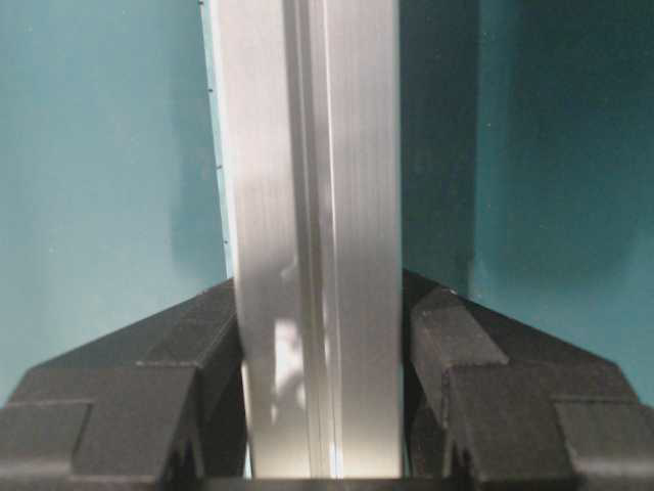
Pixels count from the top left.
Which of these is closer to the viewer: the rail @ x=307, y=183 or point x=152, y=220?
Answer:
The rail @ x=307, y=183 is the nearer one.
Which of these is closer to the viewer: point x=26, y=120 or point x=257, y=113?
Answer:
Point x=257, y=113 is the nearer one.
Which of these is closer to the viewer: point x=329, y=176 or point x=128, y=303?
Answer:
Point x=329, y=176 is the nearer one.
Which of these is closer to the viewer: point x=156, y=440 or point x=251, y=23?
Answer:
Point x=156, y=440 is the nearer one.
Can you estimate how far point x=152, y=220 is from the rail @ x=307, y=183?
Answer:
It comes to 69 mm.
